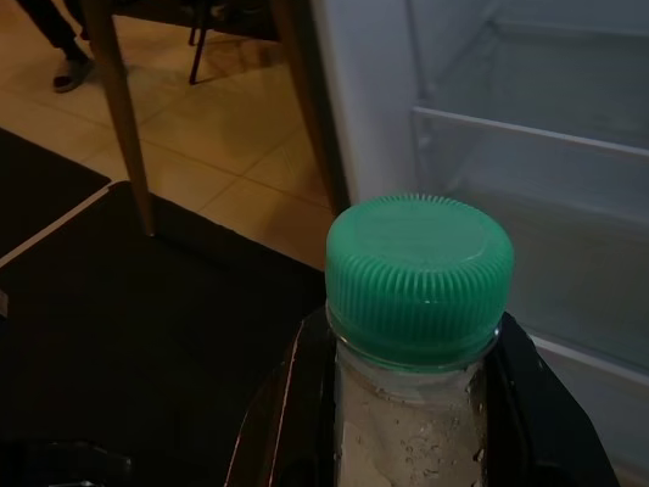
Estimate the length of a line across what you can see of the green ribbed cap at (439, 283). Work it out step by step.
Real size ~ 2.7 cm
Edge pixels: (327, 277), (508, 287)
Apparent size = sqrt((508 - 327)**2 + (287 - 277)**2) = 181 px
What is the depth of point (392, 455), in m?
0.093
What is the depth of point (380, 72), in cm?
48.4
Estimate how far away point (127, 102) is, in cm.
105.3
